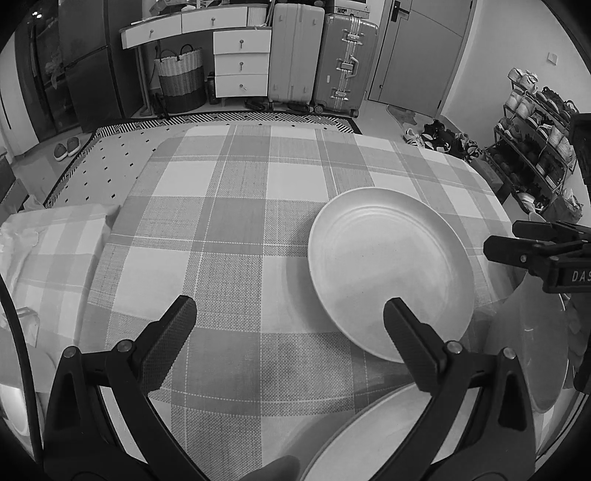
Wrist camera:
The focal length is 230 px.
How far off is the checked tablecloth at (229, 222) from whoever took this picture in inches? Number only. 11.1
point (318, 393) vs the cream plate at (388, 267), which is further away cream plate at (388, 267)
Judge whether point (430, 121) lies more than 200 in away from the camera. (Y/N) N
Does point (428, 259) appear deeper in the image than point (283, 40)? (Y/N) N
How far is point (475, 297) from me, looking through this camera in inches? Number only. 9.2
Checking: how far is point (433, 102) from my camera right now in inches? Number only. 86.7
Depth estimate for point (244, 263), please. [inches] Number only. 9.8
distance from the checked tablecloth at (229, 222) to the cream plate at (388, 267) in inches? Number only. 8.2
